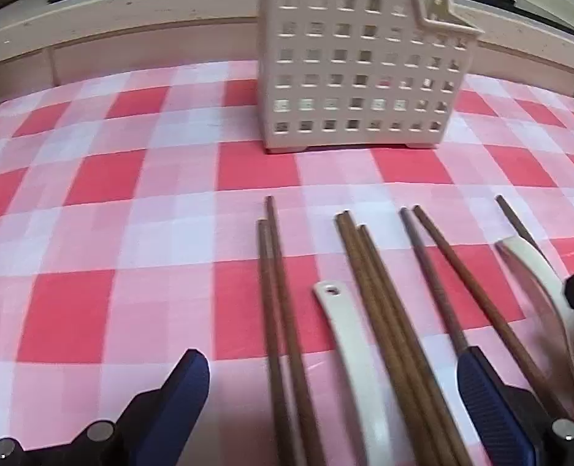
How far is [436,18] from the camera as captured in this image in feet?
0.815

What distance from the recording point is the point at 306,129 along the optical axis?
26.0 centimetres

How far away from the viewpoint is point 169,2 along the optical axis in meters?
0.319

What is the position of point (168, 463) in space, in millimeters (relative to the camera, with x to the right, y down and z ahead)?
(-31, 56, 78)

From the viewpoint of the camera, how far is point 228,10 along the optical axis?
1.101 ft

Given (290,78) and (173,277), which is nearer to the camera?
(173,277)

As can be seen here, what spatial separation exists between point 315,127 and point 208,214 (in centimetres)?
9.6

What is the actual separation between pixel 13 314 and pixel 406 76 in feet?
0.944

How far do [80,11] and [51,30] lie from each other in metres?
0.042

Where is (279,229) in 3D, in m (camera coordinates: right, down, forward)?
(-0.004, -0.002, 0.220)

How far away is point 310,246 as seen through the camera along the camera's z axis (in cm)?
21.2

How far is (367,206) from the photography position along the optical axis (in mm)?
236

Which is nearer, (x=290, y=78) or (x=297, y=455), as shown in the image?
(x=297, y=455)

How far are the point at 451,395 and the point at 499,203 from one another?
157 millimetres

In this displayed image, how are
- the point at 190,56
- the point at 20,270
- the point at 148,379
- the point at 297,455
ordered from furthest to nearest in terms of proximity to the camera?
1. the point at 190,56
2. the point at 20,270
3. the point at 148,379
4. the point at 297,455

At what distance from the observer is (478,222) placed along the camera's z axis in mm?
230

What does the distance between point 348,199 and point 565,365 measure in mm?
168

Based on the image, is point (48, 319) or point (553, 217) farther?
point (553, 217)

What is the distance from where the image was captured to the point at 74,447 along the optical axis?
65 millimetres

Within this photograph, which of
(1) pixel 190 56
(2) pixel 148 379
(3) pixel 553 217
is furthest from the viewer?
(1) pixel 190 56

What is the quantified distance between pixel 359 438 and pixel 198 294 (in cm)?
10.5

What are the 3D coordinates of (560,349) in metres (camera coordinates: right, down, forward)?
(0.152, 0.064, 0.164)

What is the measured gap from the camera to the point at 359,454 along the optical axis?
0.443 feet
